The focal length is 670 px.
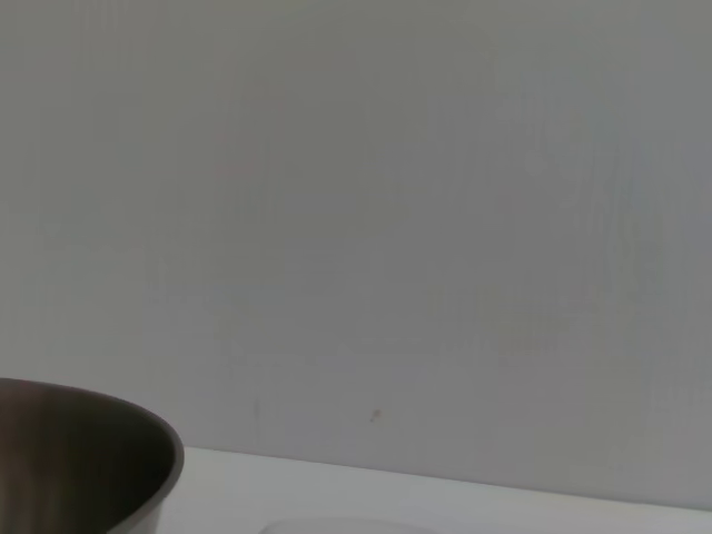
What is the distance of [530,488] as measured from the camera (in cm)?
44.9

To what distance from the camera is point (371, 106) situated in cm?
43.9

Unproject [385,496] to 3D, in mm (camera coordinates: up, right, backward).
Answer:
(-144, 14, -427)

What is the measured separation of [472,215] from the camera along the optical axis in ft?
1.43

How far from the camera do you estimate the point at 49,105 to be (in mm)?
484

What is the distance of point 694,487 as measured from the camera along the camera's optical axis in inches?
16.92

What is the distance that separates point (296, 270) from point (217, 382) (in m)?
0.10

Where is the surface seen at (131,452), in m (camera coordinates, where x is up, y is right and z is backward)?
(-0.070, -0.088, -0.257)

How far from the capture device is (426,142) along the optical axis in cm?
43.5

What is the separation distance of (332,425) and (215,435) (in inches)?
3.46

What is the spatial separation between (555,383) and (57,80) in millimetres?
401

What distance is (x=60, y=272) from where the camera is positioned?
500 millimetres

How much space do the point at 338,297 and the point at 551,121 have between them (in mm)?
178

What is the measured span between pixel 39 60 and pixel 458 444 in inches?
15.60

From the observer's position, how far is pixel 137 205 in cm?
48.1

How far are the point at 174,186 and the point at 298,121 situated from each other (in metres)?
0.10

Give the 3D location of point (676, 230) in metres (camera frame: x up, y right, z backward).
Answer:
(0.023, 0.191, -0.413)

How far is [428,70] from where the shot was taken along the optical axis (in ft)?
1.41
